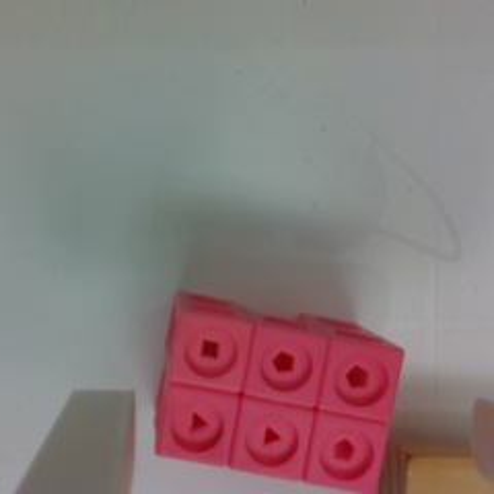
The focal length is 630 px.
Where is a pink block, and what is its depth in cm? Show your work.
Location: (272, 431)
Edges: (237, 432), (308, 446)
Size in pixels = √((308 − 237)² + (446 − 432)²) = 72 px
Physical size ≈ 1.9 cm
Distance from the camera = focal length × physical size / size in pixels = 630 × 1.9 / 72 = 16.6 cm
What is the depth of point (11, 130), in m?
0.197
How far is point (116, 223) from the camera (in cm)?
19.9
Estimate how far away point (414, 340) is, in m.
0.202
